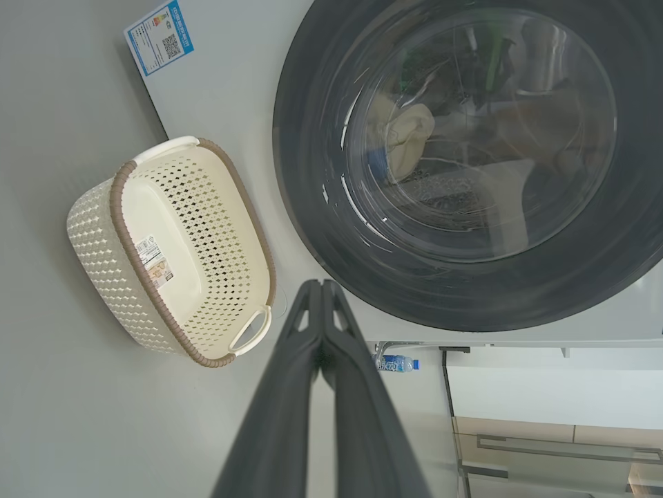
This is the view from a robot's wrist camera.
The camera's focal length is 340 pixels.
Query: How far away does point column 17, row 241 sit from the point where this was shot? [inches] Roughly is fine.
Result: About 14 inches.
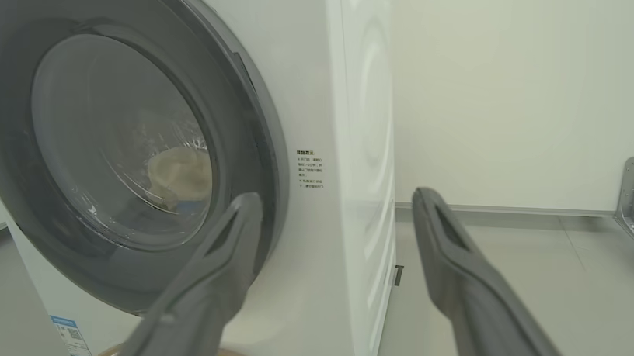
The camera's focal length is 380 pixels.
Query: How far away does point column 256, row 49 sit from the point where this was shot? [inches] Roughly is fine.
Result: About 15 inches.
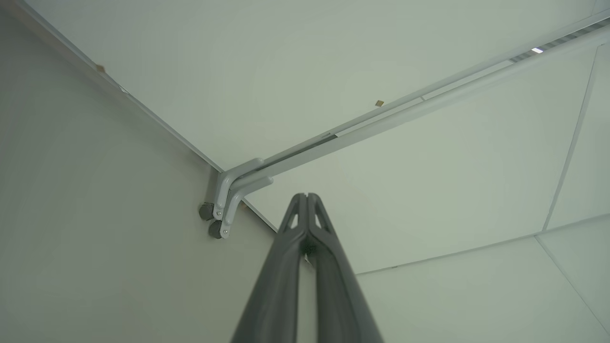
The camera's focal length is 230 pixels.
Query: How far away does point column 419, row 297 sit from the point where this was shot? [inches] Roughly is fine.
Result: About 42 inches.
